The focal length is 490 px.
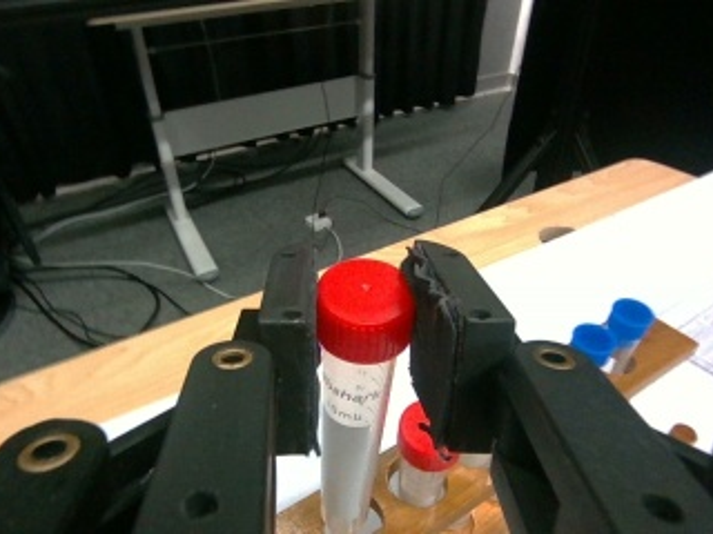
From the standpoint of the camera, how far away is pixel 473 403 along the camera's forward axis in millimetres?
80

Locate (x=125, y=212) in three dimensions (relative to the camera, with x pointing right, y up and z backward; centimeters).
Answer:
(-86.4, 20.4, -174.5)

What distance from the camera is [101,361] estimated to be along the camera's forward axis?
1.231 ft

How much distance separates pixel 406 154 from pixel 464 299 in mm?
2105

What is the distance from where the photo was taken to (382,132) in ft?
7.695

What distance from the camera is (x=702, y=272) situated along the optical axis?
44.4 cm

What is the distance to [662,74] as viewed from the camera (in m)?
1.222

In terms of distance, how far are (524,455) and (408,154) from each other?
6.947 feet

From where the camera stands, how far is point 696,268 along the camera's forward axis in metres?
0.447

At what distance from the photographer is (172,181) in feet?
5.067

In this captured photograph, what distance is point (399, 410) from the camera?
32.3 centimetres

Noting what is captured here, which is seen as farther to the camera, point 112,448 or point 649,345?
point 649,345

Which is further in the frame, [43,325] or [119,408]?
[43,325]

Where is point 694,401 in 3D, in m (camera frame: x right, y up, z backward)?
(0.219, -0.088, -0.332)

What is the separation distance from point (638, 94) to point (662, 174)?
0.813m

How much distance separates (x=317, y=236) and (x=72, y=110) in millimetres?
1058

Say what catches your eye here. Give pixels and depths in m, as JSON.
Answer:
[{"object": "red-capped test tube", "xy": [362, 377], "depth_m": 0.100}]

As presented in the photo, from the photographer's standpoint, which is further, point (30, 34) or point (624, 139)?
point (30, 34)
